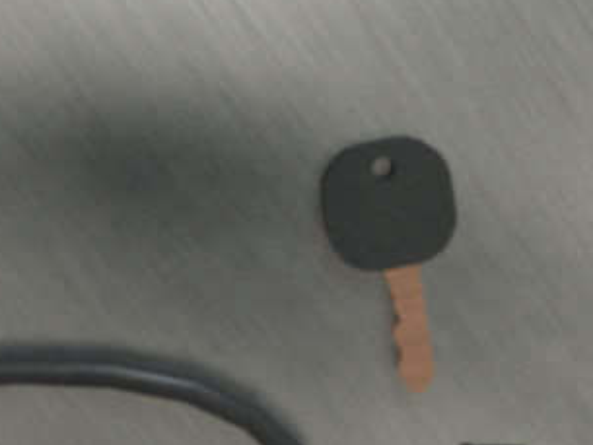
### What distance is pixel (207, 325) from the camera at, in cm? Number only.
20.5

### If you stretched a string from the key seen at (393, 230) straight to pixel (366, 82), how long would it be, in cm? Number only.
2.6

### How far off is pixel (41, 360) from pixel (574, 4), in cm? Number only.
11.2

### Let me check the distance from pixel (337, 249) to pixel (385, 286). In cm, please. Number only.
1.3

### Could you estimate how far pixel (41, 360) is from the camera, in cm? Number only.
19.8

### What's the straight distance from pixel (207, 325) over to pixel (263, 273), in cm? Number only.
1.4

